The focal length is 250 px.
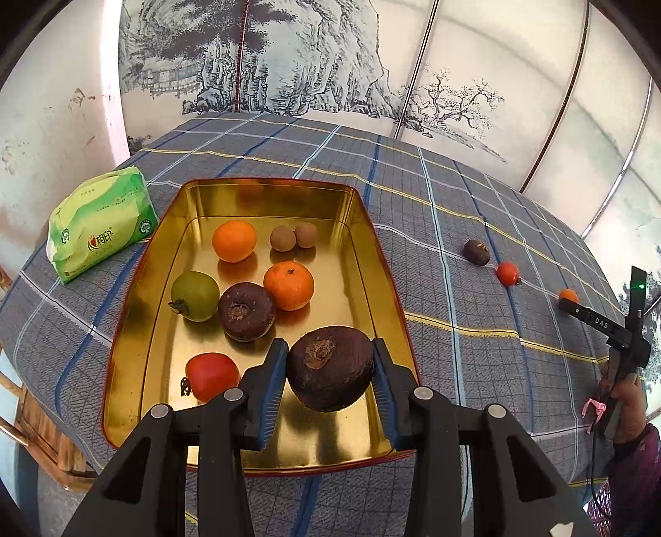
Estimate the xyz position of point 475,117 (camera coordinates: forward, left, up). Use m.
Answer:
(0.554, -0.441, 0.489)

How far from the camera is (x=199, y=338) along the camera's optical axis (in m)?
0.168

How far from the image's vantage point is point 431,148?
2.190ft

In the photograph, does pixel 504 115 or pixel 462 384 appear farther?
pixel 504 115

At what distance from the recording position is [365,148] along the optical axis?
0.465m

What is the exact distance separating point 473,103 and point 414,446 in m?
0.836

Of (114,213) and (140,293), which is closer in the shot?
(140,293)

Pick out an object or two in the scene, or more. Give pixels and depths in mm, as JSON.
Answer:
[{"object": "gold tin", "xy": [372, 248], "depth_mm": 204}]

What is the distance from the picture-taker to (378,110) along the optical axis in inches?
24.11

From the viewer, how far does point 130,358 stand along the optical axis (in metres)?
0.118

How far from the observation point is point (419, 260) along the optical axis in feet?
0.870

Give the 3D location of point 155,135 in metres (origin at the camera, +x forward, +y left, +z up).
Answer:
(0.642, 0.620, 0.520)

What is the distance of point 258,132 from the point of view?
0.444 m

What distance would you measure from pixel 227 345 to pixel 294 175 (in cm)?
25.9

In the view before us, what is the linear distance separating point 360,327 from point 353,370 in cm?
10.3

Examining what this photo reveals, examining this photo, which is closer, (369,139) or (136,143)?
(369,139)

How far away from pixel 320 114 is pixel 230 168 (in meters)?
0.459

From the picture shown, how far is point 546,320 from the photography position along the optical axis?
0.818 feet
